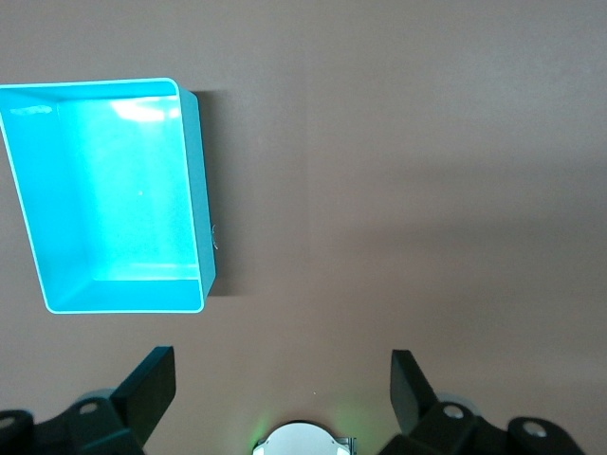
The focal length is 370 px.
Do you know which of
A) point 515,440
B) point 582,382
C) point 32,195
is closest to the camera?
point 515,440

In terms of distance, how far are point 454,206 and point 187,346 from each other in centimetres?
52.3

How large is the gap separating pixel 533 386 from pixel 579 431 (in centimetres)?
13.8

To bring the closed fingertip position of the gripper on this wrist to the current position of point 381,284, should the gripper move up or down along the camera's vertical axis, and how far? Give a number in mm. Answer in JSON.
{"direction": "down", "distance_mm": 28}

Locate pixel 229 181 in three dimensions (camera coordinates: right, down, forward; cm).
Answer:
(-12.1, -7.9, 58.3)

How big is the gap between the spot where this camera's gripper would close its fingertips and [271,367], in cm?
54.2

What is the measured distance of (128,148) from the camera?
0.575 meters

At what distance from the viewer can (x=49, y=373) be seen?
0.692 meters

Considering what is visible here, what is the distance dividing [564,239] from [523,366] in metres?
0.239

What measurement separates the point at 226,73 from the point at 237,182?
0.530 feet

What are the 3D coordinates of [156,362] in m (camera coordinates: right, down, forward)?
(-0.055, 0.048, 0.135)

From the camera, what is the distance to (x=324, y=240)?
0.602 meters

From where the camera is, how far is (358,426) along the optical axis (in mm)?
699

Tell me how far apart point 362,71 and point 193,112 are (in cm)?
25.3

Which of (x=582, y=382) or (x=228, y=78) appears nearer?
(x=228, y=78)

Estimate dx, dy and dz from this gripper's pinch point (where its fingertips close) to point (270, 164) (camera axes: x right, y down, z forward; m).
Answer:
(-0.045, -0.167, 0.409)

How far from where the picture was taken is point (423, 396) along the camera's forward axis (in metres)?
0.115

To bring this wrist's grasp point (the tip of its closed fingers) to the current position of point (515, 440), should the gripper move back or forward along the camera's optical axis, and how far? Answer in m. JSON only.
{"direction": "back", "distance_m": 0.071}

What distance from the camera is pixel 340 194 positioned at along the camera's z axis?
581mm

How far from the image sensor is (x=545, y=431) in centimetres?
9.3

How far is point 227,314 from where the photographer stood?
2.120ft

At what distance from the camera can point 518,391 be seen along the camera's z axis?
0.666 meters

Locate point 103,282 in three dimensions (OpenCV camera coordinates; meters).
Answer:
(-0.350, 0.089, 0.631)

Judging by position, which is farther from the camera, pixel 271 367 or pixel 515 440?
pixel 271 367

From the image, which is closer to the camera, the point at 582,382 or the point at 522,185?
the point at 522,185

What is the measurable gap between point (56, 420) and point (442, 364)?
0.661 meters

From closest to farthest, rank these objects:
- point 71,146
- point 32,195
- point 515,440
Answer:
1. point 515,440
2. point 32,195
3. point 71,146
